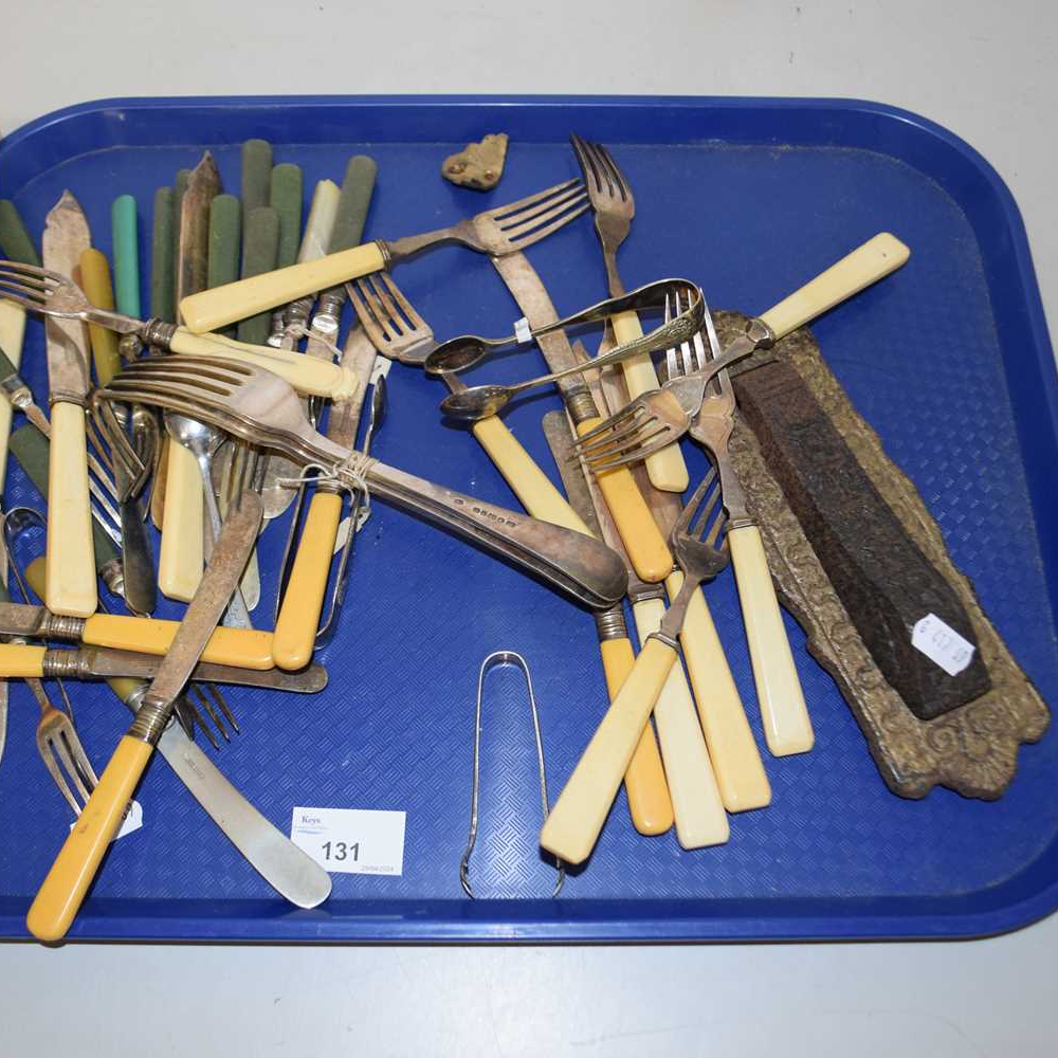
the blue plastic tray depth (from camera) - 47.4 centimetres
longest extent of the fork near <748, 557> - 17.0 centimetres
